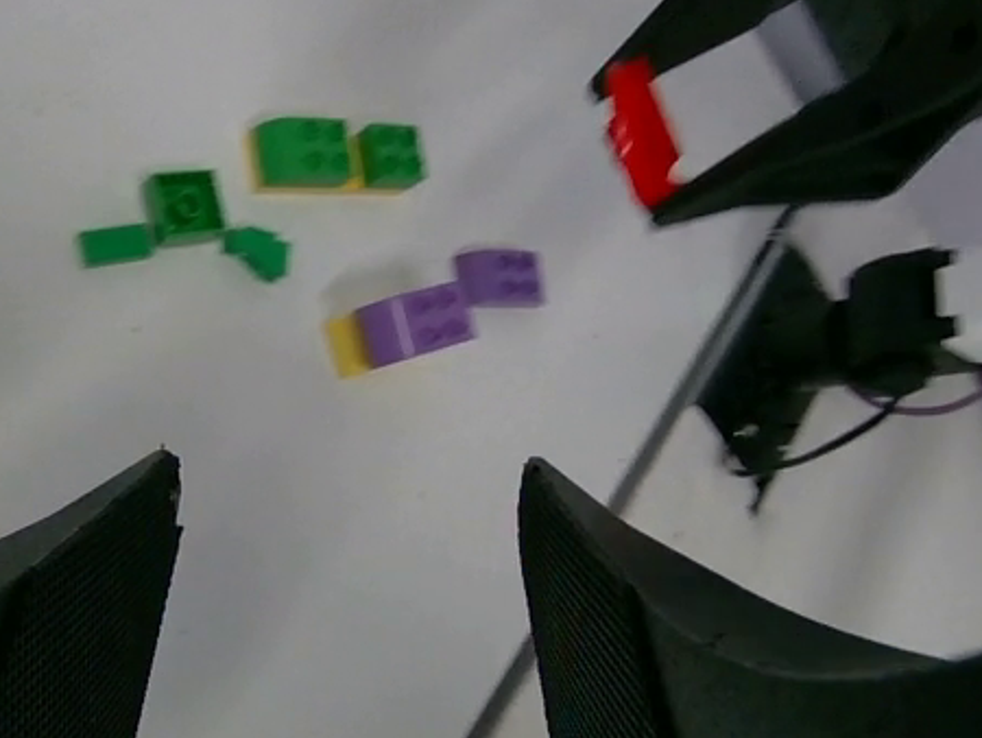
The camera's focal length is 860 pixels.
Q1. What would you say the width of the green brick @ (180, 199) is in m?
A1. 0.037

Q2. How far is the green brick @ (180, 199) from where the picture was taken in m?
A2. 0.411

